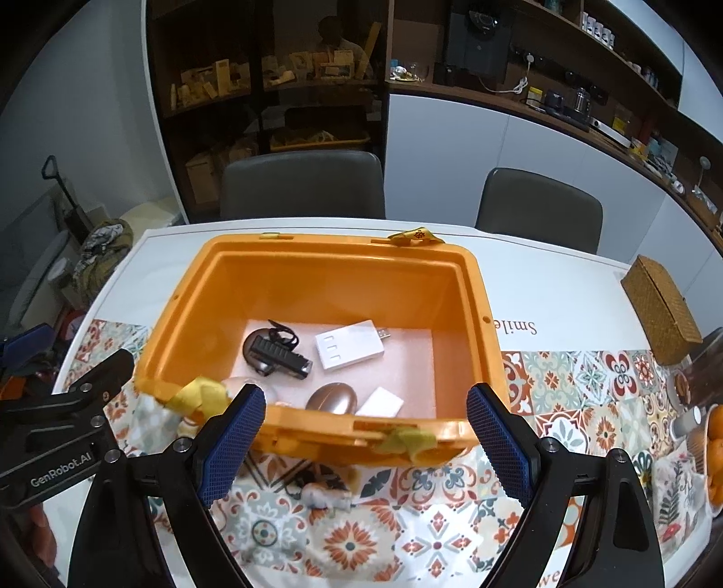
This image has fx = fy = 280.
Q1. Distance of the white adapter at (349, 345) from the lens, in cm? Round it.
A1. About 33 cm.

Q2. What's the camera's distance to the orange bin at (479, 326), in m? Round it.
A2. About 0.21 m.

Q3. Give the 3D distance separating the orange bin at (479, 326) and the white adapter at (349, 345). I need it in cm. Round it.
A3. About 16 cm.

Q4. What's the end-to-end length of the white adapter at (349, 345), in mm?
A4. About 75 mm.

